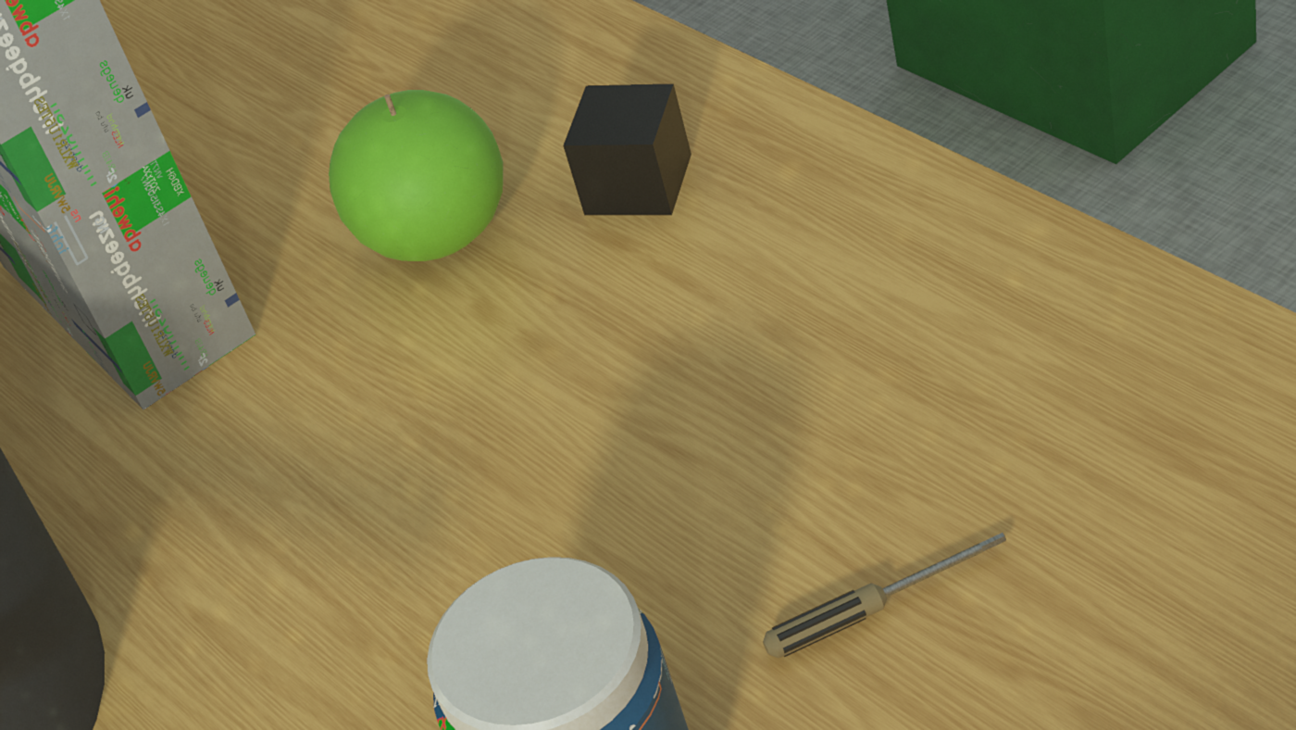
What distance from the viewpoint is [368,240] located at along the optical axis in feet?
3.24

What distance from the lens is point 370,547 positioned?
89.6 centimetres

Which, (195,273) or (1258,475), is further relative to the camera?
(195,273)

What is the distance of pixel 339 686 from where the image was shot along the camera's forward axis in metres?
0.85

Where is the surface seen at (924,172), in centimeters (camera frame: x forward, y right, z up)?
(98.7, 12.4, 8.6)

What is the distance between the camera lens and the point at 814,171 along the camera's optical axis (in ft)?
3.29

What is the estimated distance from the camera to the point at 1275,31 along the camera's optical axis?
2029mm

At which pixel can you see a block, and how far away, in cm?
(628, 150), 97.9 cm

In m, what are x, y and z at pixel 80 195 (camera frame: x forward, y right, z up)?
(0.910, -0.235, 0.070)

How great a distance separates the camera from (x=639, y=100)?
3.273ft

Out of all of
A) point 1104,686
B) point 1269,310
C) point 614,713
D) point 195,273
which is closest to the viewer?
point 614,713

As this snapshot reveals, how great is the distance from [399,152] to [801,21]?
4.189ft

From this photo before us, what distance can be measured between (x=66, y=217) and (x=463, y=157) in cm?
17.3

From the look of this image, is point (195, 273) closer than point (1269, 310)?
No

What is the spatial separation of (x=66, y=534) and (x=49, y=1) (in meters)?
0.23

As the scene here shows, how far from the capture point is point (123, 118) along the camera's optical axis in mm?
906

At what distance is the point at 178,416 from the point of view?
977mm

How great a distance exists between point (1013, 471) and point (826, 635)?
0.341 feet
